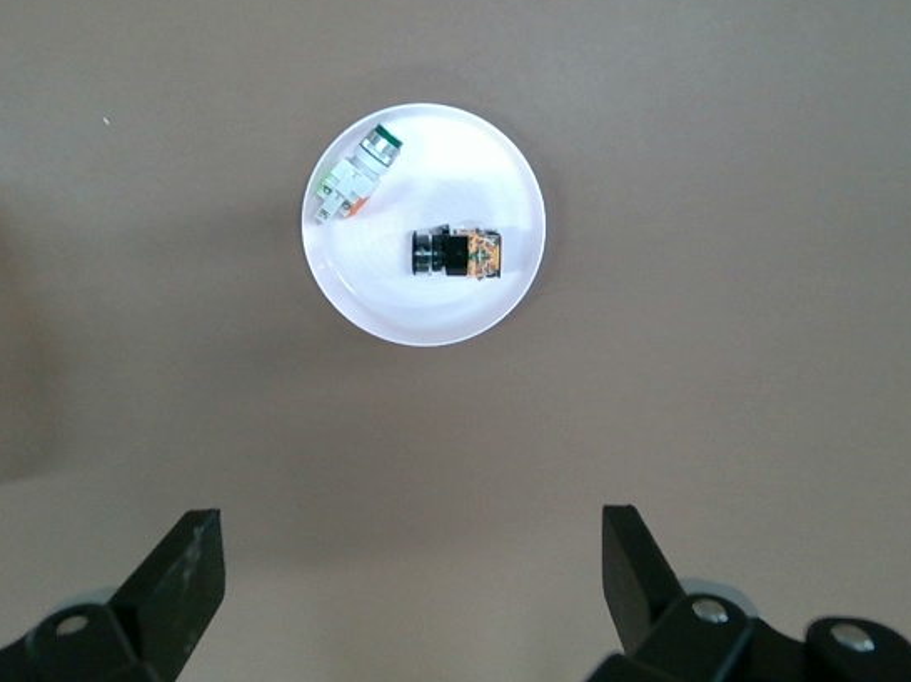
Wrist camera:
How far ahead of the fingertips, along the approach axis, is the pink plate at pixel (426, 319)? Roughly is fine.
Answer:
35 cm
